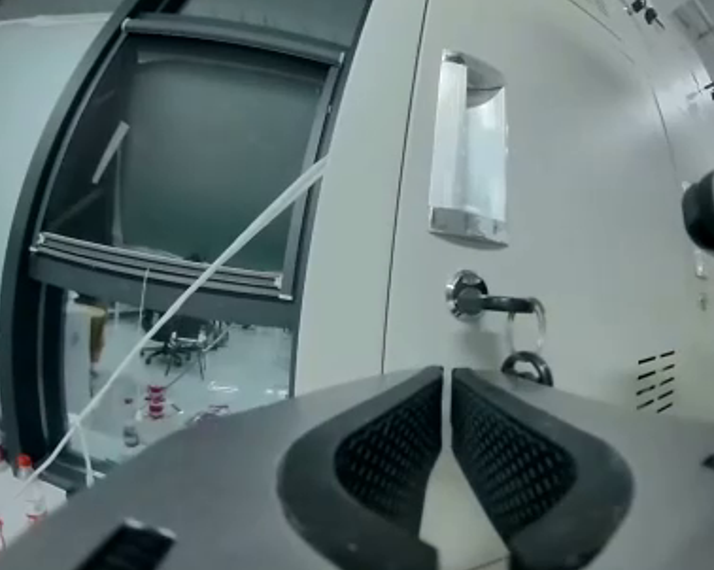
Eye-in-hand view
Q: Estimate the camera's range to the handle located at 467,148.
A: 114 mm
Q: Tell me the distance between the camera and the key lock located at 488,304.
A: 115 mm
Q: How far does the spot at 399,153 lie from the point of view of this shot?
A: 110 mm
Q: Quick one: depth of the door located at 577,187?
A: 127 mm
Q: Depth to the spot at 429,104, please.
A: 112 mm
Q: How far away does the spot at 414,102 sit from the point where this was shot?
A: 111 mm
